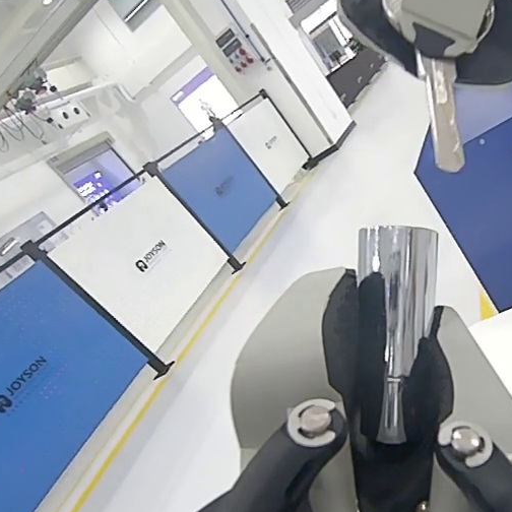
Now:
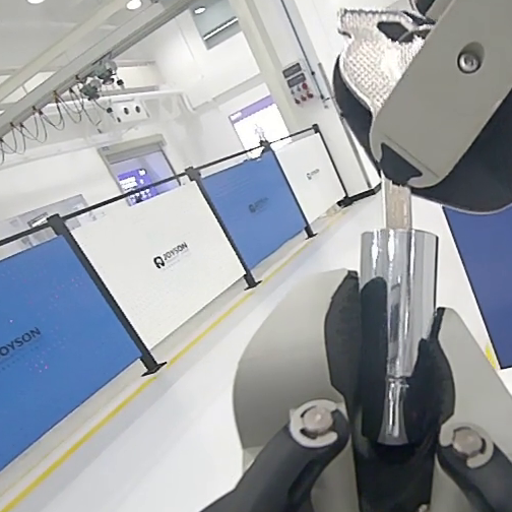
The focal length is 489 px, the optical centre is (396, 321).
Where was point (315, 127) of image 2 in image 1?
[262, 93]
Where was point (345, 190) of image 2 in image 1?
[308, 152]
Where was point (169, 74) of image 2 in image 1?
[99, 67]
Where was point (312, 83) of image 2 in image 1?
[249, 47]
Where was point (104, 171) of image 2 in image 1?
[59, 182]
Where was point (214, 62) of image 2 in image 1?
[142, 44]
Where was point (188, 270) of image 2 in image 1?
[172, 267]
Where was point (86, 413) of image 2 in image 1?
[109, 426]
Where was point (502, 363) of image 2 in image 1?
[497, 309]
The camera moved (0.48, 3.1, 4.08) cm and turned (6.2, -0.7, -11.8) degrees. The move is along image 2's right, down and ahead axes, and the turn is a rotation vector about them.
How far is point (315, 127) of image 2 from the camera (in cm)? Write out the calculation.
Match in image 1: (262, 93)
Lens distortion: small
Without the rotation = (262, 93) rotated by (-6.2, 0.7, 11.8) degrees = (316, 134)
Shift in y = 134 - 127 = 7 px, too small to triangulate
Depth by eye ~ 621.8 cm
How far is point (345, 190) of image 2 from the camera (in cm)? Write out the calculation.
Match in image 1: (308, 152)
Lens distortion: small
Without the rotation = (308, 152) rotated by (-6.2, 0.7, 11.8) degrees = (347, 196)
Shift in y = 196 - 190 = 6 px, too small to triangulate
Depth by eye ~ 678.5 cm
